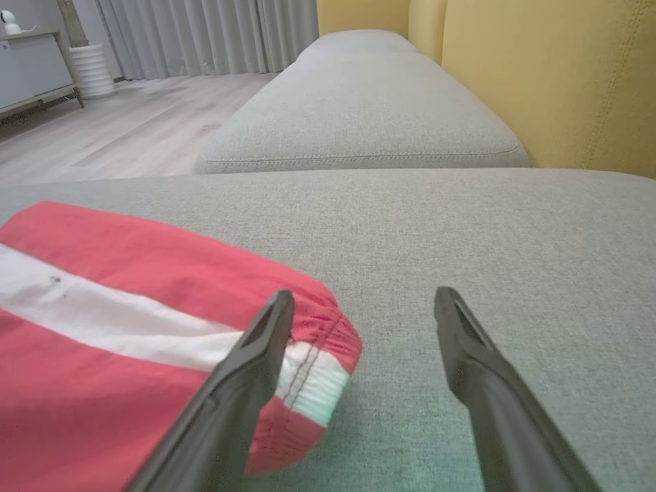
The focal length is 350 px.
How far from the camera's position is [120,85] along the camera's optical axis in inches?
133.22

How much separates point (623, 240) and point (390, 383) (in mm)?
212

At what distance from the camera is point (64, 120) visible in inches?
94.32

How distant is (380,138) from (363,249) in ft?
1.173

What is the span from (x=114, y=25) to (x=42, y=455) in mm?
4300

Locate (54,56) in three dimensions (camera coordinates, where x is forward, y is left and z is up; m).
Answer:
(2.452, 1.785, 1.241)

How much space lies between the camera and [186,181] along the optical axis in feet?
1.245

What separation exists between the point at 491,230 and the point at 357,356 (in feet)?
0.572

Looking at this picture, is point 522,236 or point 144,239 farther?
point 522,236

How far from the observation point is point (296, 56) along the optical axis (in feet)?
11.062

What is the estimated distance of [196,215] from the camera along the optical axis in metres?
0.291

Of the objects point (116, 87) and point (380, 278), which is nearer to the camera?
point (380, 278)

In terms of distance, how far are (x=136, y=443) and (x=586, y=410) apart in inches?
6.96

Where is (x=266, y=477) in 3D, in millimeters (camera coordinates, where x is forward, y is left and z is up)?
(128, 24, -88)

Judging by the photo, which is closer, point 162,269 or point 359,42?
point 162,269

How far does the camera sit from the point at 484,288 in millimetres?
196

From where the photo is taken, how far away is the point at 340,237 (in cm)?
25.0

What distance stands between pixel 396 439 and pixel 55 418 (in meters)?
0.123

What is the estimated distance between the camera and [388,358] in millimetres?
163

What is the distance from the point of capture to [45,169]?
64.38 inches

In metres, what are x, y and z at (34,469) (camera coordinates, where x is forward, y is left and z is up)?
(0.117, 0.100, -0.076)

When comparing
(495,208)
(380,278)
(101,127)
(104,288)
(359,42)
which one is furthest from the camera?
(101,127)

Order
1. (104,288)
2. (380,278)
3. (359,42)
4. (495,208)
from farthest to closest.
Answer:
1. (359,42)
2. (495,208)
3. (380,278)
4. (104,288)
